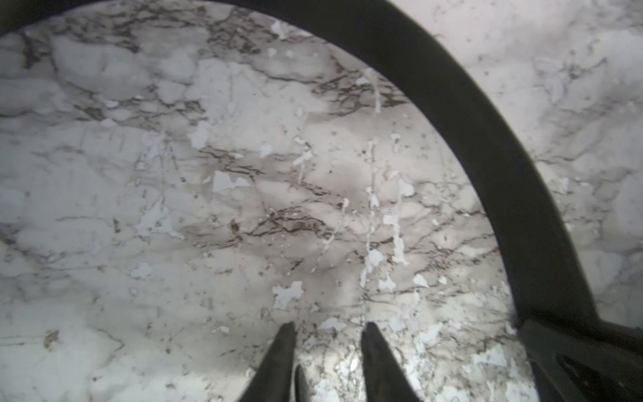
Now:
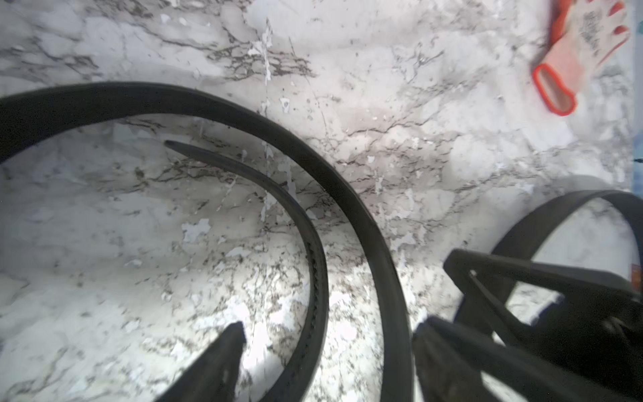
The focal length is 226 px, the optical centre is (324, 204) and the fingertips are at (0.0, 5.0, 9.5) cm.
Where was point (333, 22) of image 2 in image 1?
[458, 36]
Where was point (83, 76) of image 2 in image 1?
[190, 121]
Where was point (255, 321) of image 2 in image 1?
out of view
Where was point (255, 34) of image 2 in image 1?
[365, 61]
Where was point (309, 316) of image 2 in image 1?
out of view
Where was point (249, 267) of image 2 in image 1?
[343, 345]
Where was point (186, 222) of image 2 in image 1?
[278, 285]
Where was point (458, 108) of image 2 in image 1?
[628, 134]
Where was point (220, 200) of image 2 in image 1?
[315, 259]
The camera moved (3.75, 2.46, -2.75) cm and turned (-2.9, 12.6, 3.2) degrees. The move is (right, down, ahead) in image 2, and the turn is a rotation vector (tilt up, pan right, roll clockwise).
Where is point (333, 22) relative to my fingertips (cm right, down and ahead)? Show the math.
Match in image 1: (458, 36)
Lens distortion: small
Corrected for the turn = (458, 36) rotated by (2.9, -12.6, -3.2) degrees = (392, 29)
Parallax in x = 392 - 333 = 59 px
Pixels from centre = 392 - 324 = 68 px
Depth = (focal length * move right - pixels from centre * move ahead) / parallax = (226 * 3.75 - 68 * (-2.75)) / 59 = (847.5 - (-187)) / 59 = 1034.5 / 59 = 17.5 cm
Right of the camera: about 0.7 cm
Down from the camera: about -13.2 cm
Offset = (right, down, depth) - fingertips = (0.7, -13.2, 17.5) - (0.0, 5.0, 9.5) = (0.7, -18.2, 8.0) cm
Between the fingers? no
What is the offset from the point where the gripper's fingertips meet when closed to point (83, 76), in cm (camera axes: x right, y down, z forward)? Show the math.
Match in image 1: (190, 121)
Lens distortion: small, but non-square pixels can throw off triangulation
Depth by eye: about 11.9 cm
Right of the camera: about -12.8 cm
Down from the camera: about -6.4 cm
Offset = (right, down, depth) - fingertips = (-12.8, -6.4, 11.9) - (0.0, 5.0, 9.5) = (-12.8, -11.4, 2.4) cm
Between the fingers? no
